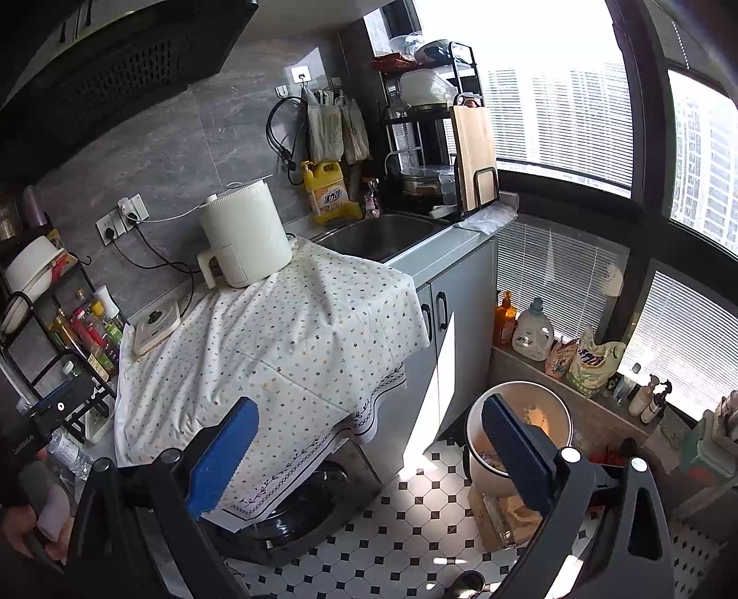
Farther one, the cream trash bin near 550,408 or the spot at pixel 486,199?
spot at pixel 486,199
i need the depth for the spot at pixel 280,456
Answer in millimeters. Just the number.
512
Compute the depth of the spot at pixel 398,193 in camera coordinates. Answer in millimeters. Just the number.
912
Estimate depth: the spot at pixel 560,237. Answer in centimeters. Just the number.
74.3
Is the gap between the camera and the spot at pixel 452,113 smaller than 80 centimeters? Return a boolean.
True
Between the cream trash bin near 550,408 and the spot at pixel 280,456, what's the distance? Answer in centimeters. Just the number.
61.7
